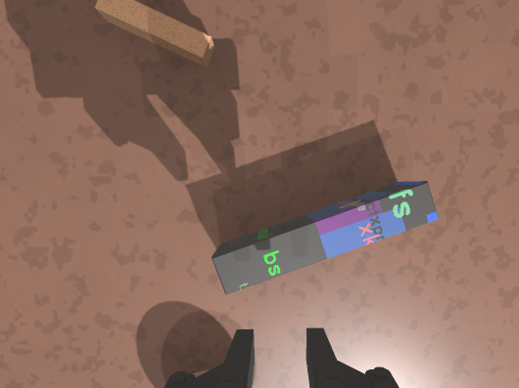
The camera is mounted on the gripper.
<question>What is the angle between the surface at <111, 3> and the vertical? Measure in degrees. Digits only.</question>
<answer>90</answer>
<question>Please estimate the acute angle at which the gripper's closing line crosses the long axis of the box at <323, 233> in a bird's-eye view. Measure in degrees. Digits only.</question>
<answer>18</answer>
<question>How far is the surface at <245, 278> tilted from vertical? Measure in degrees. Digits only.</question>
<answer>90</answer>
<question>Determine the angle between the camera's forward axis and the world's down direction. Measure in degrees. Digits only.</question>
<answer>1</answer>
